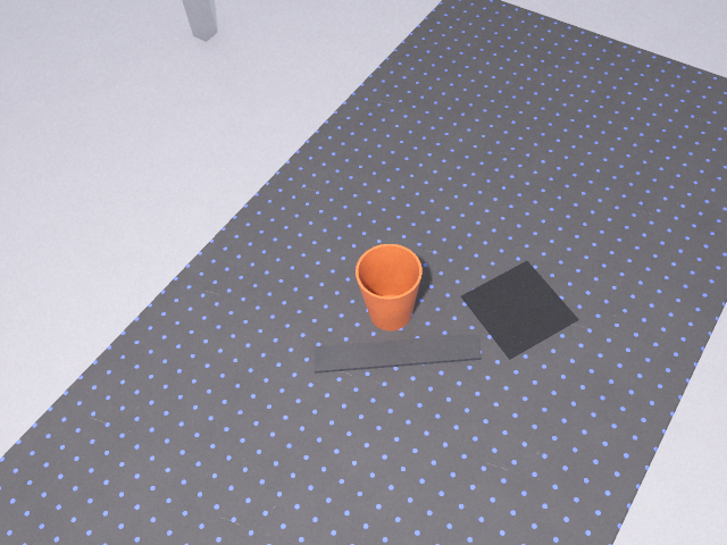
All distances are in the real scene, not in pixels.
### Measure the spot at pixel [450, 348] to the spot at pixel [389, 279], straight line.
~11 centimeters

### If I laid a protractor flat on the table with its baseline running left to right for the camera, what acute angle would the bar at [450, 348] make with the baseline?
~4°

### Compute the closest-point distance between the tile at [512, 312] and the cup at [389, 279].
~6 centimeters

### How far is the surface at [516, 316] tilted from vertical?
~90°

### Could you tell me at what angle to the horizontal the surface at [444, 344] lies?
~0°

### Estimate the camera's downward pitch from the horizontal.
~56°

